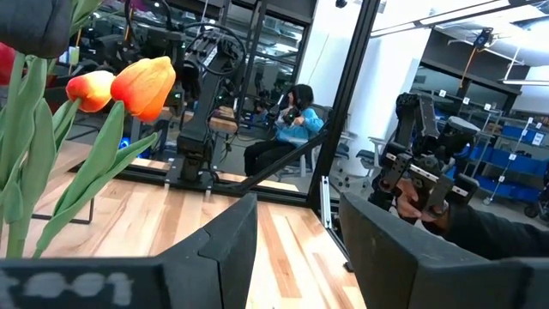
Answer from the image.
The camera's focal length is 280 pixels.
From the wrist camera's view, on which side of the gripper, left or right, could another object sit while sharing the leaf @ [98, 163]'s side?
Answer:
left
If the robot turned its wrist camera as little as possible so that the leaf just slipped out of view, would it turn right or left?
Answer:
right
